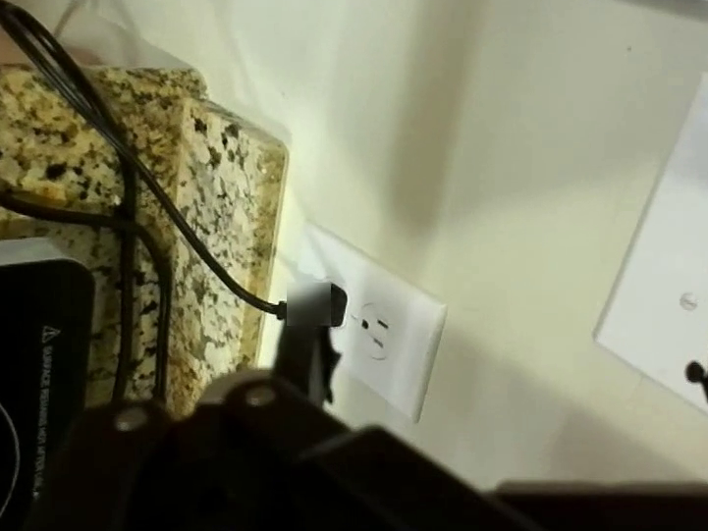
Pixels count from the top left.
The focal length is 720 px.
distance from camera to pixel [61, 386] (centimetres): 49
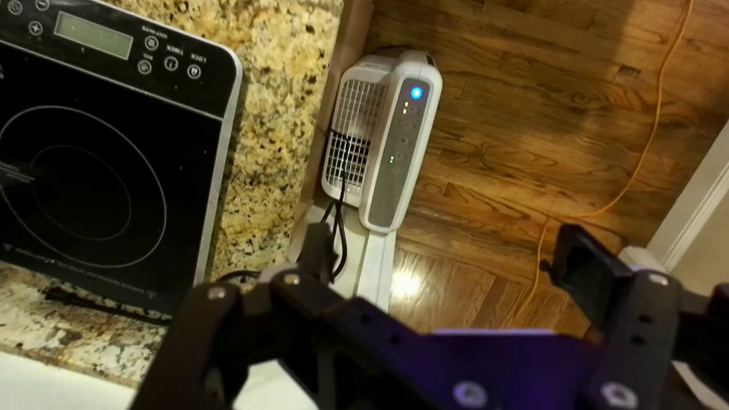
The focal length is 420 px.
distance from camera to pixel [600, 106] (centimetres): 137
